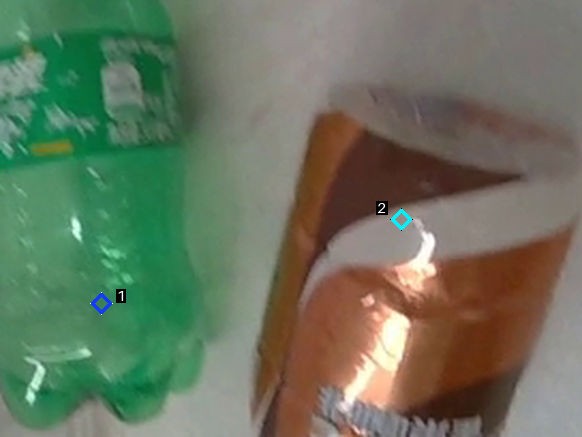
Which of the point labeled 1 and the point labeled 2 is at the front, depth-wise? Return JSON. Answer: {"result": "point labeled 2"}
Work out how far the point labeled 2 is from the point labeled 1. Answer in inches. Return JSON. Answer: {"result_in": 3.3}
